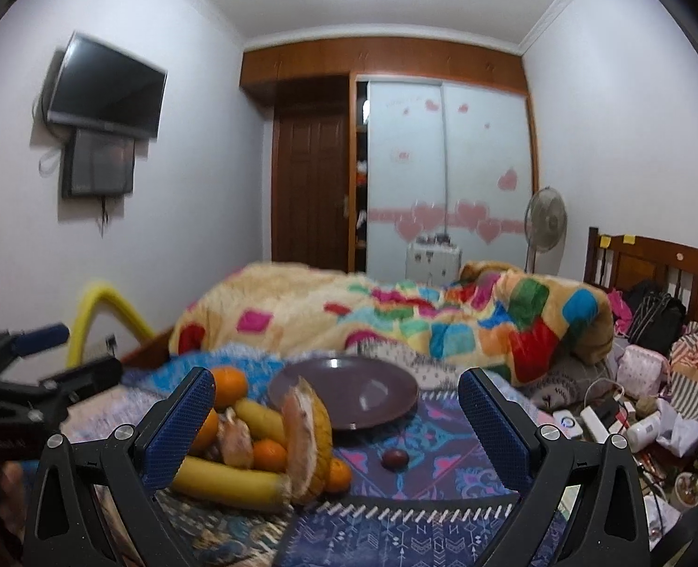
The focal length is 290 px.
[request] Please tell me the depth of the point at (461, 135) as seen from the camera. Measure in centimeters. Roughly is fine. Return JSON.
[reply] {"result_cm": 196}
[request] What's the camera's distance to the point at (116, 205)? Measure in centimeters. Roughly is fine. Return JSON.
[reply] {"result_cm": 104}
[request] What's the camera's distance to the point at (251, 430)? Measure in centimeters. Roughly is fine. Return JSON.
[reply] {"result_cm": 26}
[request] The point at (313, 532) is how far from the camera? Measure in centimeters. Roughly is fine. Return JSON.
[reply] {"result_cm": 16}
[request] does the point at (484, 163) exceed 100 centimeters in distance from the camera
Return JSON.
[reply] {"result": true}
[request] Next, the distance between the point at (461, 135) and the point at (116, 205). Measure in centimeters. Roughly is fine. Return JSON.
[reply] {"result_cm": 236}
